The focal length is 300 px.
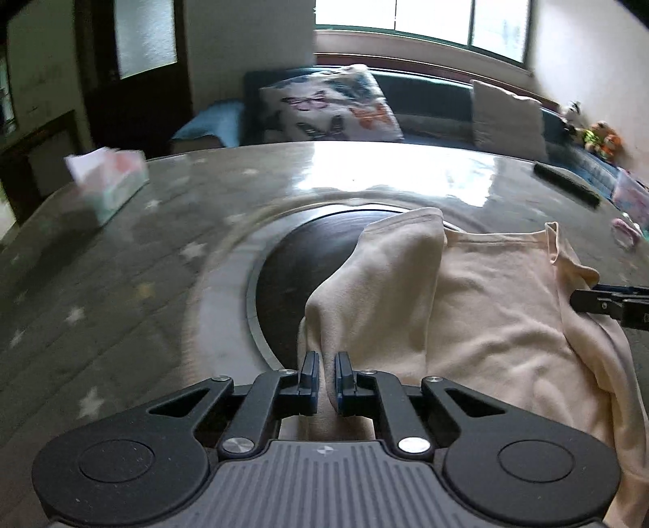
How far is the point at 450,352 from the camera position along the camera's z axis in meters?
0.18

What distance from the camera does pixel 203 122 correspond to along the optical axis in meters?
1.07

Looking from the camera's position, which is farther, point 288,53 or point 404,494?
point 288,53

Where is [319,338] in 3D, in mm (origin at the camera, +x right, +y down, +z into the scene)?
(-5, 30, 172)

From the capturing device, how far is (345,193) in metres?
0.34

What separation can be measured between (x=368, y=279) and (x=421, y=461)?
0.463 feet

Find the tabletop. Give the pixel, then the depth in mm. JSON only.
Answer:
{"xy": [122, 284], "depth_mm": 230}

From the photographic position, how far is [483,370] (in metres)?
0.17

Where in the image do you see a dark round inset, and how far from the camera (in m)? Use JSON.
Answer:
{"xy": [300, 260], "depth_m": 0.260}

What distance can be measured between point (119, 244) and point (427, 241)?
307 mm

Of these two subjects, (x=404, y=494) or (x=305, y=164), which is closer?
(x=404, y=494)

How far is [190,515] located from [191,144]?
1.22m

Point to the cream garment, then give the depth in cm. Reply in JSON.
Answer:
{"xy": [499, 321], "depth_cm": 20.6}

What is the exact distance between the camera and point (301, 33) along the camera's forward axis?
1.31 meters

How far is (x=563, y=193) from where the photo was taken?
1.355 feet

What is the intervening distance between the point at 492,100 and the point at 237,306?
78.61 inches

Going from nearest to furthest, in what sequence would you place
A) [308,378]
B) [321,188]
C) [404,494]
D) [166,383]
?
[404,494] → [308,378] → [166,383] → [321,188]

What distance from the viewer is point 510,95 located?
4.490 ft

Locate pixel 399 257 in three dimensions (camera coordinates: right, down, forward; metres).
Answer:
(0.049, -0.019, 0.201)

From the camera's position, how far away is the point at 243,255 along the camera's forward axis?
0.865 ft
